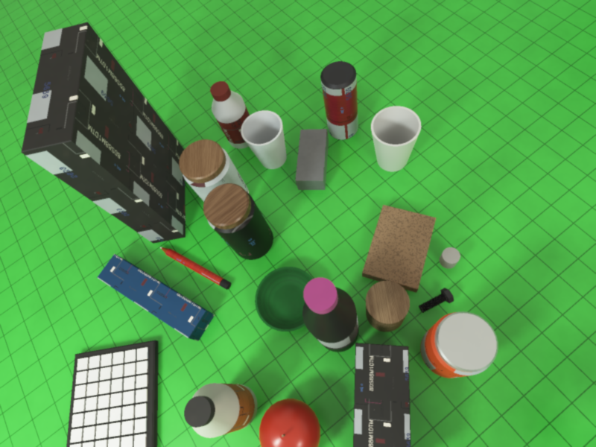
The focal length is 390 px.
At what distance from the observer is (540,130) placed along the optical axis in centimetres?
62.8

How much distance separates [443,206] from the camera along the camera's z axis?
60.3 cm

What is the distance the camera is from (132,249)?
663mm

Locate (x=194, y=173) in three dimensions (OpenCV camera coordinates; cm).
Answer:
(-14.5, -7.1, 54.5)

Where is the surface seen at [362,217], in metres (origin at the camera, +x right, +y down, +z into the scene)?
(0.103, -0.009, 0.618)

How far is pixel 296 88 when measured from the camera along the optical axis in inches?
29.31

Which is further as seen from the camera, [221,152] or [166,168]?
[166,168]

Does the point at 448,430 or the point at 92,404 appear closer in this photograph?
the point at 448,430

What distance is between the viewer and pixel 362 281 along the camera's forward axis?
57.8 cm

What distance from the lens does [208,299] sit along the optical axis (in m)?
0.606

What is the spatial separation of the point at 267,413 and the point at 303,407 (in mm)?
46

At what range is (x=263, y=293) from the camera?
581 millimetres

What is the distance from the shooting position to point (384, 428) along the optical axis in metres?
0.432

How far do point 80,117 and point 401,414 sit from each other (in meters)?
0.485

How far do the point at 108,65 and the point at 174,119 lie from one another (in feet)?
0.844

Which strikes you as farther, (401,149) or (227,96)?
(227,96)

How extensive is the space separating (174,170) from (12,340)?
0.381m
